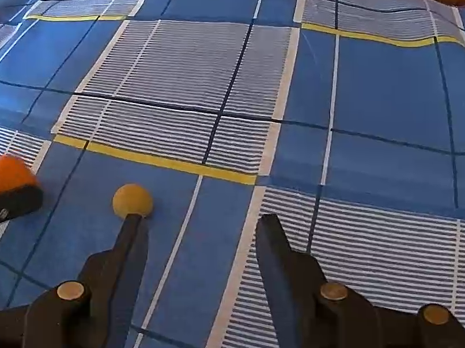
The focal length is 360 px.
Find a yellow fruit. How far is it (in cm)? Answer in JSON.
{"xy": [132, 201], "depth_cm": 20.8}
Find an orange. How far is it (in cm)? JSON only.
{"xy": [10, 174], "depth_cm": 21.5}
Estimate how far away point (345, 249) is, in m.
0.181
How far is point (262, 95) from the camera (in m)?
0.259
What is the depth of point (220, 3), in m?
0.340
